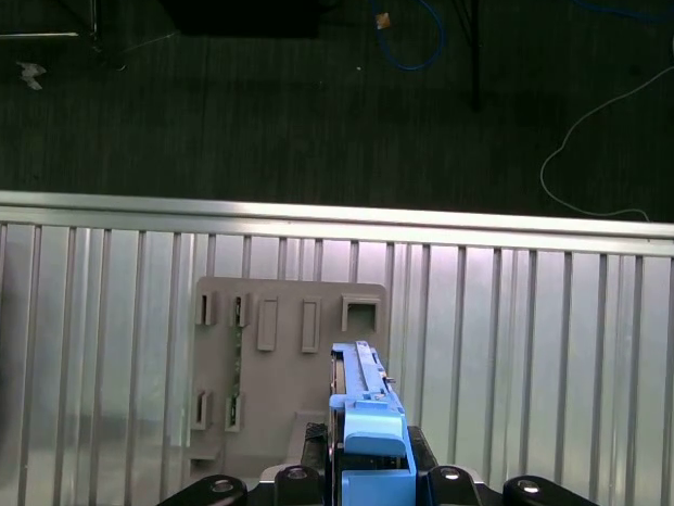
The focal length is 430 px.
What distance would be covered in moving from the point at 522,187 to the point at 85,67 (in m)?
1.38

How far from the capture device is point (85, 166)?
4.280 feet

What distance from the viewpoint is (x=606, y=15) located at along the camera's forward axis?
1.32 m

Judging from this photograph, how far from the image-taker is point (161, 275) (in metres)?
0.48

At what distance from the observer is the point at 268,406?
463mm

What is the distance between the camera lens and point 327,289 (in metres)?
0.47

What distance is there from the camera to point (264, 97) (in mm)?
1306

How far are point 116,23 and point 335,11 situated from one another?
2.205 feet

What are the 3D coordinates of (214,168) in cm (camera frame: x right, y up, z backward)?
(-37.1, 25.4, -130.1)

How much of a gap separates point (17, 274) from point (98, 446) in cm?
21.4

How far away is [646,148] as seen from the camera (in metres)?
1.30

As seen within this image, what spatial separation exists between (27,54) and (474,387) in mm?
1578

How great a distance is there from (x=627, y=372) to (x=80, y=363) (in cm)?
61.5

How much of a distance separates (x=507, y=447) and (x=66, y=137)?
1435 millimetres

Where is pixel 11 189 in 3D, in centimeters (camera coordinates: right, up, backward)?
(-99.7, 19.4, -130.5)

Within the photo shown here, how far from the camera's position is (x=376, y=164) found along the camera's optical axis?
129.7 centimetres

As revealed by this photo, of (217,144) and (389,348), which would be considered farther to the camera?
(217,144)

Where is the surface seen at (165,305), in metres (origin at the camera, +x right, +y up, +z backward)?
(-0.191, -0.059, -0.476)

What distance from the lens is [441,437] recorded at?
0.47m

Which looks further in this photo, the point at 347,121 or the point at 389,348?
the point at 347,121

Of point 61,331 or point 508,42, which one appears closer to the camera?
point 61,331
